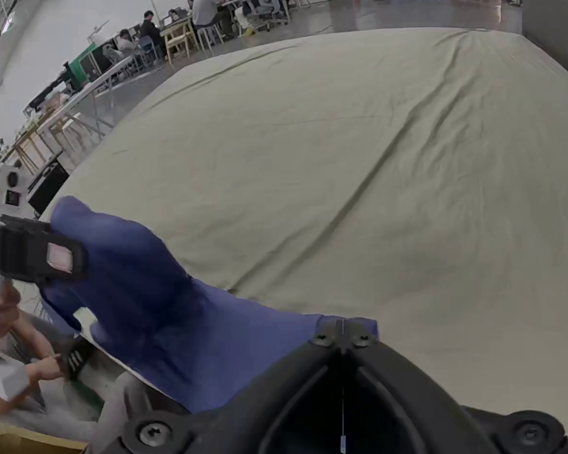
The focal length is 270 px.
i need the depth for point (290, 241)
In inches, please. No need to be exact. 16 inches
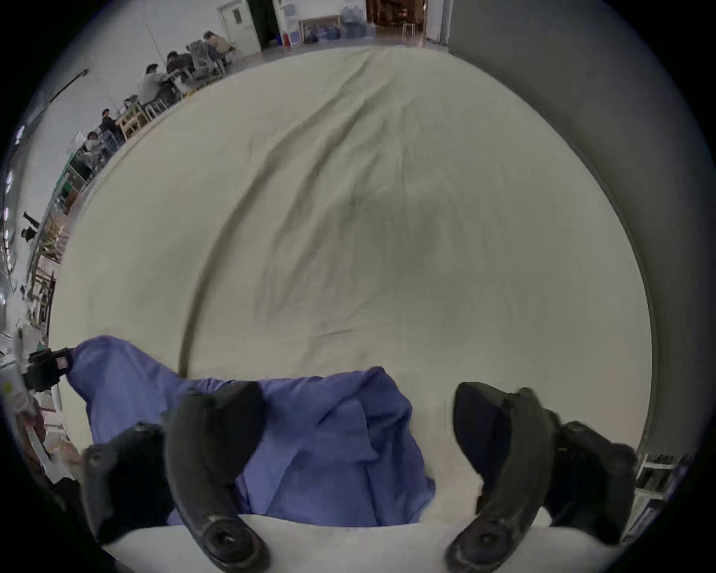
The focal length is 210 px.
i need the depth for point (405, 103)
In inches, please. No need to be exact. 10 inches
